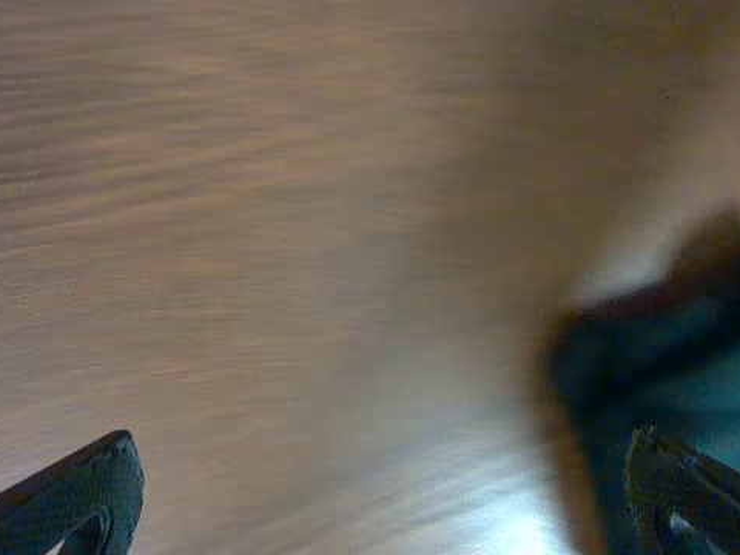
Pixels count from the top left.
estimated depth of the surface at 105,450 - 86mm
camera range to the surface at 256,396 - 196mm
camera proximity the surface at 551,407 vs the surface at 282,222 - the surface at 282,222
